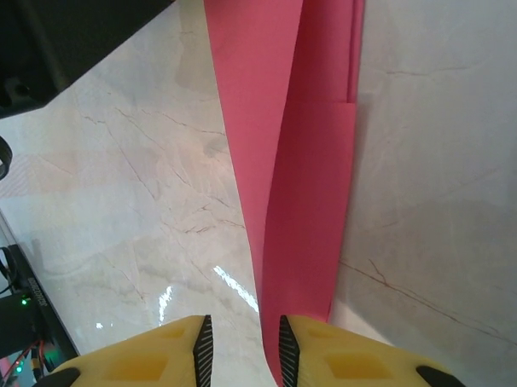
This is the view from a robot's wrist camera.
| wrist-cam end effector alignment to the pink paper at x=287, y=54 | right 0.5 inches / up 2.7 inches |
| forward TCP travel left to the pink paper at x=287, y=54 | 1.5 inches |
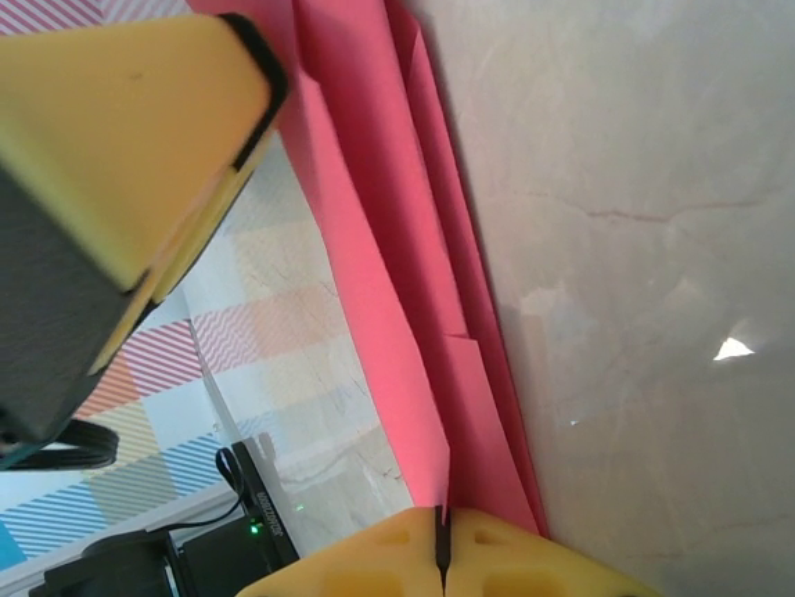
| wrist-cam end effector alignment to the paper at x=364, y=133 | left 0.5 inches / up 2.5 inches |
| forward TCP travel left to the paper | 0.7 inches |
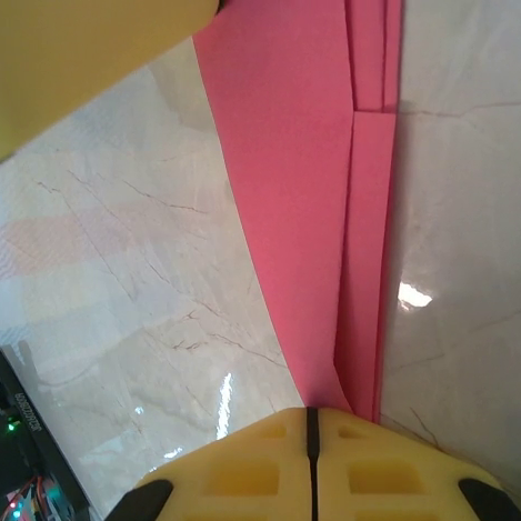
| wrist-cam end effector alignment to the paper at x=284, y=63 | left 0.2 inches / up 2.8 inches |
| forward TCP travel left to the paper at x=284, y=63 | 0.5 inches |
